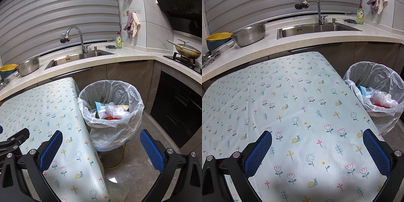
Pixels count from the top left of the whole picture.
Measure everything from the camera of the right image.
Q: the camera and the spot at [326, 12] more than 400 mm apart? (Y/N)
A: Y
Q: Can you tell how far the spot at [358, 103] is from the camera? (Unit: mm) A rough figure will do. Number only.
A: 261
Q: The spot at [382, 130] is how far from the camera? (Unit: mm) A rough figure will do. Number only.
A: 283
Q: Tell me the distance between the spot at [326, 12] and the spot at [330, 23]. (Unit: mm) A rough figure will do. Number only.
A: 170
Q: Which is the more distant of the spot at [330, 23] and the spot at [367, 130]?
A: spot at [330, 23]
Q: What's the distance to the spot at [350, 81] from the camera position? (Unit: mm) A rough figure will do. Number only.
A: 312
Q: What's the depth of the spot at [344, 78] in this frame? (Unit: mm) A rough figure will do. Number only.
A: 364
